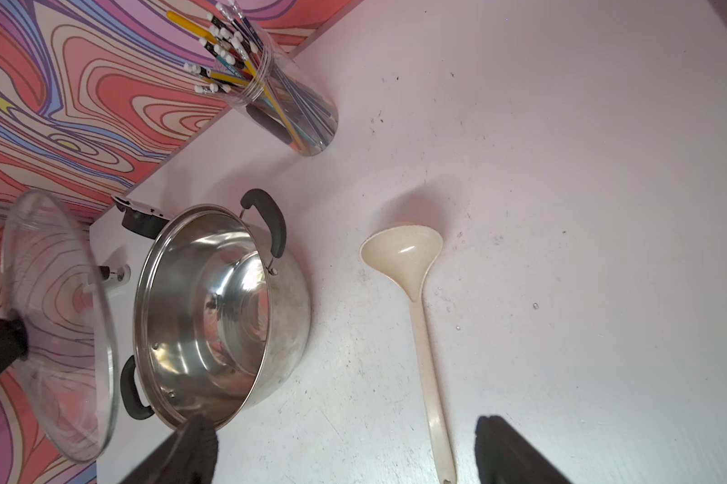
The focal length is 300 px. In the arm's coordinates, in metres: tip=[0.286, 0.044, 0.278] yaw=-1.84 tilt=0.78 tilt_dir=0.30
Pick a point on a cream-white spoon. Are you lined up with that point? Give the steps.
Cream-white spoon: at (425, 346)
Where the gripper would land if lowered straight down: (469, 351)
Error right in the image ≈ -0.046 m
Error up in the image ≈ 0.003 m
Image right, in the arm's axes = (cos(yaw), sin(yaw)) = (cos(-1.84), sin(-1.84)) = (-0.266, -0.964)
Image up, in the arm's axes = (-sin(yaw), cos(yaw)) = (0.964, -0.266)
Move = error right · image right + error up · image up = -0.046 · (-0.266, -0.964) + 0.003 · (0.964, -0.266) = (0.015, 0.044) m
Target = tip + move = (0.286, 0.044) + (0.015, 0.044) = (0.301, 0.088) m
Length of the move = √(0.015² + 0.044²) = 0.046 m
Lined up (within 0.02 m)? 0.046 ≥ 0.02, so no
